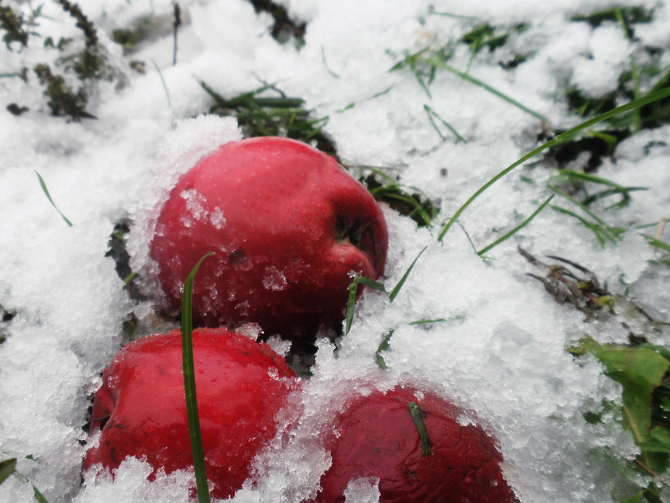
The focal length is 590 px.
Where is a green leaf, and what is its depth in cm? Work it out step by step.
Pixel: (631, 379)
Endpoints: (614, 344), (649, 439)
Size in pixels = √((649 - 614)² + (439 - 344)²) = 101 px
True size ≈ 3.2 cm
Distance from the camera = focal length × true size / size in pixels = 590 × 3.2 / 101 = 18.7 cm
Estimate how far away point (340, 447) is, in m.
0.157
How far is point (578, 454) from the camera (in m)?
0.175
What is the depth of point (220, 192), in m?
0.186
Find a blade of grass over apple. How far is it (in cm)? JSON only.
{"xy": [194, 393], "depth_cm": 14.3}
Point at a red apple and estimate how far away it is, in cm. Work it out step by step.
Pixel: (269, 237)
Endpoints: (152, 240), (387, 237)
Size in pixels = √((387 - 152)² + (240 - 237)²) = 235 px
True size ≈ 7.4 cm
Distance from the camera = focal length × true size / size in pixels = 590 × 7.4 / 235 = 18.6 cm
